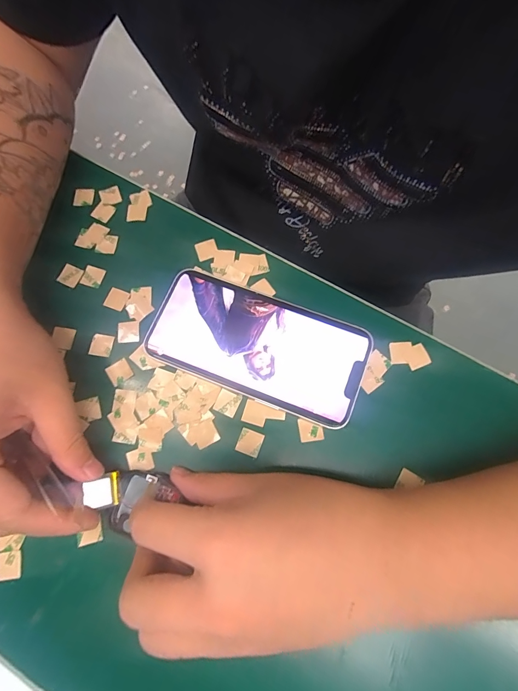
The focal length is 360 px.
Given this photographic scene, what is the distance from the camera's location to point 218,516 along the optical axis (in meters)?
0.160

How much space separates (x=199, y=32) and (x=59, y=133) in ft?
0.450

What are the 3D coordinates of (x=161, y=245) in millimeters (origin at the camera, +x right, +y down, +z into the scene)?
(-75, -77, 275)

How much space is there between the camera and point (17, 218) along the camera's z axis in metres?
0.224

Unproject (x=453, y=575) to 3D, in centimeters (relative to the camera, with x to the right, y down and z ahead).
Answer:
(8.6, 10.2, 16.0)

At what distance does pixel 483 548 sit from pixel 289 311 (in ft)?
0.539

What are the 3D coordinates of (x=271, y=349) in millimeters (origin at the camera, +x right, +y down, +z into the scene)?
(9, 3, 240)

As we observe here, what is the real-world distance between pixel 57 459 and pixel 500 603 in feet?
0.740

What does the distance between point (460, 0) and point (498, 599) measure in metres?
0.235

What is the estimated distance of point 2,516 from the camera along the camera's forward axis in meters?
0.163

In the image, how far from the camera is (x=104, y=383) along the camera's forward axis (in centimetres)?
24.6

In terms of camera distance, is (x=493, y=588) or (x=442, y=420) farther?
(x=442, y=420)

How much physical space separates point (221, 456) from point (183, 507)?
0.063 meters

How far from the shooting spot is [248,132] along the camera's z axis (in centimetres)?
22.6

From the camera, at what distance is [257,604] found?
146 millimetres

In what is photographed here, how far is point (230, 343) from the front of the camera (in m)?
0.243

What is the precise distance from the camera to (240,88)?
197 millimetres

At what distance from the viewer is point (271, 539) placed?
0.501ft

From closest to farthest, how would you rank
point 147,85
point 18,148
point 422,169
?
point 422,169 → point 18,148 → point 147,85

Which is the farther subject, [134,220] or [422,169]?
[134,220]

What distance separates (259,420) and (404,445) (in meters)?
0.098

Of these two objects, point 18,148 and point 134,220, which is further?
point 134,220

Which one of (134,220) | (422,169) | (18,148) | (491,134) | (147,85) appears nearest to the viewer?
(491,134)
